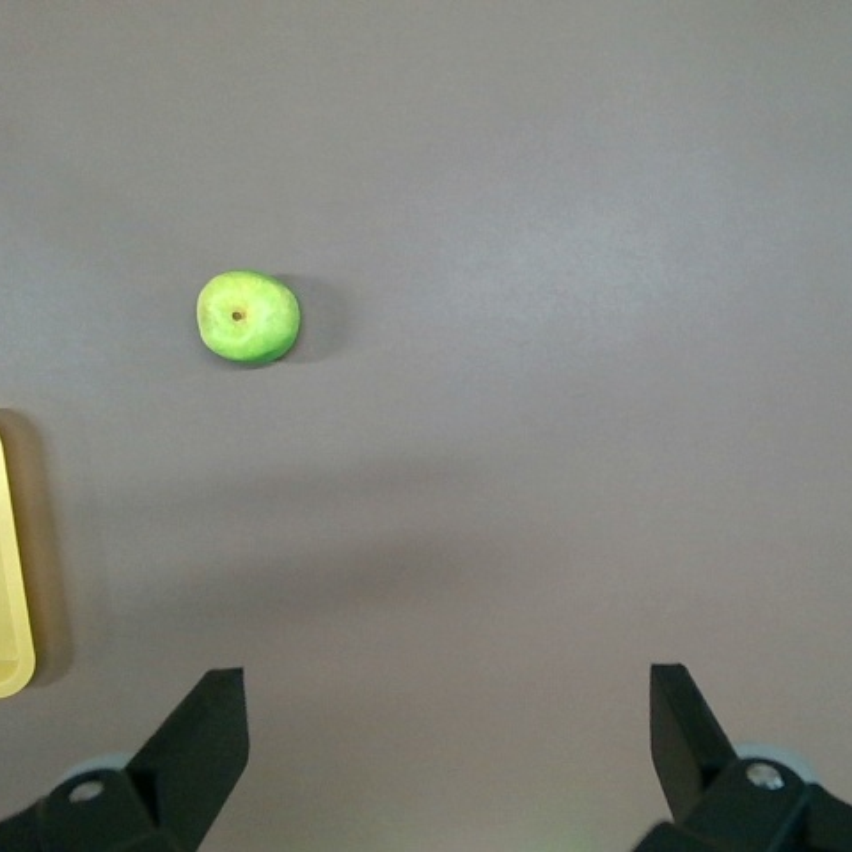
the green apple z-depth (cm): 55.3
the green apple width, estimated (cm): 8.1
